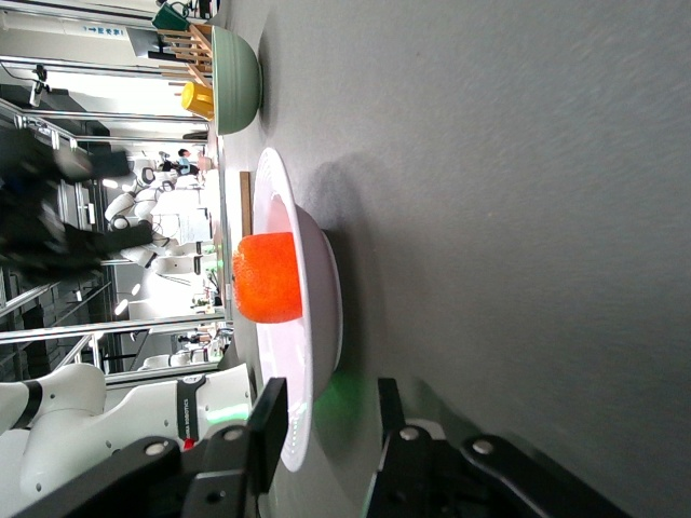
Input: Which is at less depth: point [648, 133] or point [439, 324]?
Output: point [648, 133]
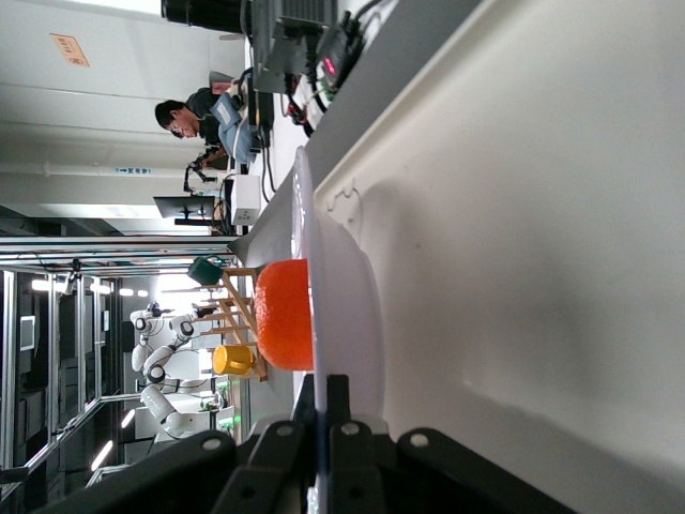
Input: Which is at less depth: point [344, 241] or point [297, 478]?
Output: point [297, 478]
